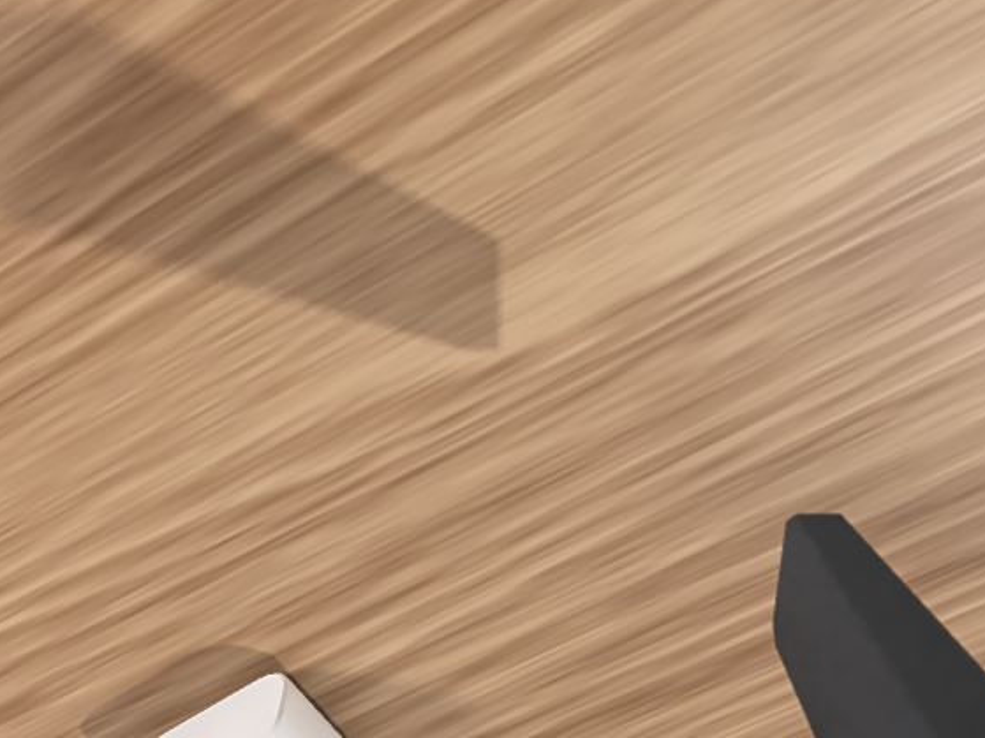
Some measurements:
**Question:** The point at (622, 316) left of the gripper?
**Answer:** No.

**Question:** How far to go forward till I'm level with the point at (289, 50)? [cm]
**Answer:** 5.4

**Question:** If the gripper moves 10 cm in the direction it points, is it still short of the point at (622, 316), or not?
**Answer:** No.

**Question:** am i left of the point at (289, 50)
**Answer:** No.

